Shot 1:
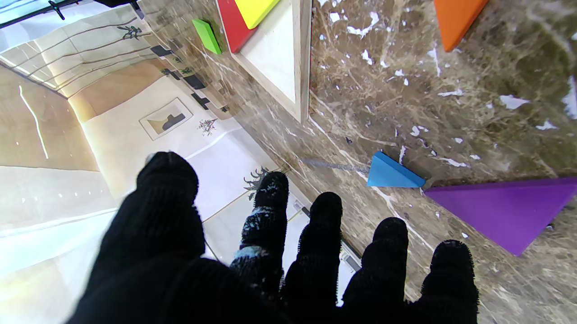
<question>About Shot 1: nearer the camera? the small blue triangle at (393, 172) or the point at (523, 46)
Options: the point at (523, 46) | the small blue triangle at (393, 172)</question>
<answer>the point at (523, 46)</answer>
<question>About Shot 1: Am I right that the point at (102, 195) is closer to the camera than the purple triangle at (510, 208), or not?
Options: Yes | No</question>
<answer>No</answer>
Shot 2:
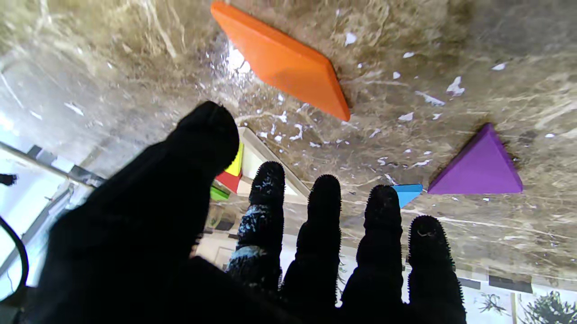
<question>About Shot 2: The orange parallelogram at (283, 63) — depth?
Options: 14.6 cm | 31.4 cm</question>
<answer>14.6 cm</answer>
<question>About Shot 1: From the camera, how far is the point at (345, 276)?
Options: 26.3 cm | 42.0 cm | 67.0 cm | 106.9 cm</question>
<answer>42.0 cm</answer>
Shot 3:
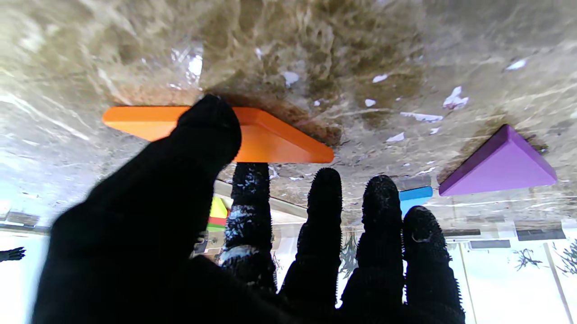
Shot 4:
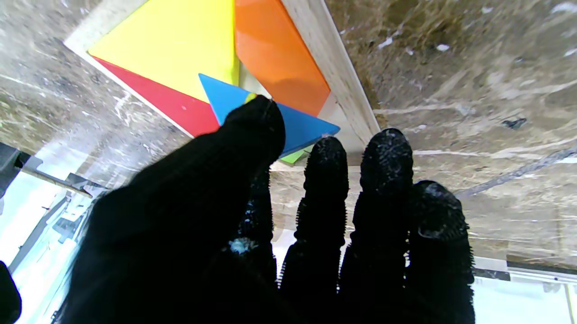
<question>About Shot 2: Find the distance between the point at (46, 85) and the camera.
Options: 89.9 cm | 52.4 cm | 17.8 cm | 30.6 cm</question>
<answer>30.6 cm</answer>
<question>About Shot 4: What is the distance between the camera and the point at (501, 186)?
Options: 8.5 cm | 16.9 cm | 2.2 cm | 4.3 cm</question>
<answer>16.9 cm</answer>
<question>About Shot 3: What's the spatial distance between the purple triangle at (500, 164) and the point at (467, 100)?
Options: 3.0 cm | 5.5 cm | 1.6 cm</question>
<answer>5.5 cm</answer>
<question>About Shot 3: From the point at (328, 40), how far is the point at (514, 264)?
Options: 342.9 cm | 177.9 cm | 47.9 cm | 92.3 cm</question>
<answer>47.9 cm</answer>
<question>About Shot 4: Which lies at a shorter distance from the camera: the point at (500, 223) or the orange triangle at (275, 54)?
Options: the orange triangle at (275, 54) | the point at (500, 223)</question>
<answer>the orange triangle at (275, 54)</answer>
